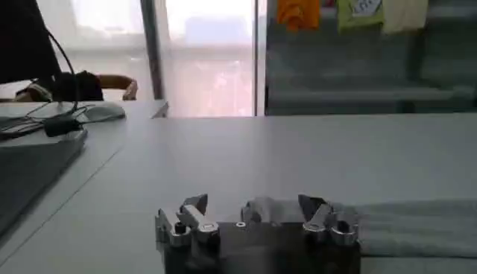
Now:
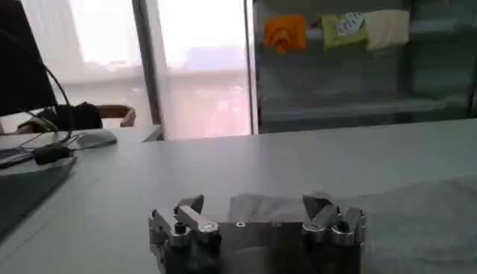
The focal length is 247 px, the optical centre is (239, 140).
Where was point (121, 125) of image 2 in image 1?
[124, 98]
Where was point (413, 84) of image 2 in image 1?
[421, 71]
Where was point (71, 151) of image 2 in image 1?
[81, 124]
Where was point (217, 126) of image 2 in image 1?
[219, 103]
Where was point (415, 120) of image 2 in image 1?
[419, 108]
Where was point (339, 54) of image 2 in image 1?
[350, 36]
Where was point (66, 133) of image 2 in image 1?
[72, 104]
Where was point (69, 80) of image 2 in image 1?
[68, 46]
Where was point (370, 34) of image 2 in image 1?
[386, 17]
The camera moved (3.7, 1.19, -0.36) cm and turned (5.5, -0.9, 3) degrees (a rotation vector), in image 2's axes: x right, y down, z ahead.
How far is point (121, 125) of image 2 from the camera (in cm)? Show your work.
In image 1: (124, 98)
Lens distortion: small
Without the rotation = (124, 98) rotated by (-5.5, 0.9, -3) degrees = (128, 128)
Parallax in x = 128 − 121 = 7 px, too small to triangulate
Estimated depth ≈ 126.9 cm
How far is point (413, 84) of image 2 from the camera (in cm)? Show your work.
In image 1: (421, 71)
Lens distortion: small
Without the rotation = (421, 71) rotated by (-5.5, 0.9, -3) degrees = (419, 86)
Parallax in x = 419 − 413 = 6 px, too small to triangulate
Estimated depth ≈ 142.7 cm
